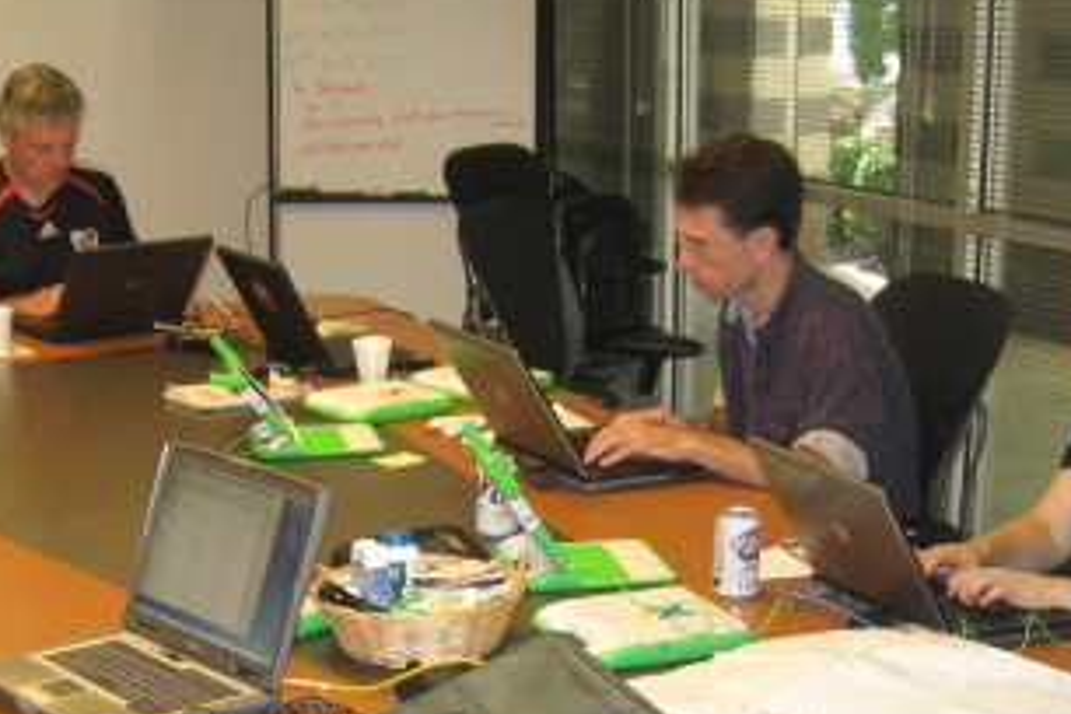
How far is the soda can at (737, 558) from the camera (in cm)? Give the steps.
Edge pixels: (737, 505), (736, 599)
True size ≈ 12.7 cm
Apparent size = √((737 - 736)² + (599 - 505)²) = 94 px
Focal length ≈ 1800 px
Distance from the camera = focal length · true size / apparent size = 1800 · 12.7 / 94 = 243.2 cm
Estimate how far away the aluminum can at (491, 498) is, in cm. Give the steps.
Edge pixels: (476, 464), (509, 536)
True size ≈ 12.1 cm
Apparent size = √((509 - 476)² + (536 - 464)²) = 79 px
Distance from the camera = focal length · true size / apparent size = 1800 · 12.1 / 79 = 275.7 cm
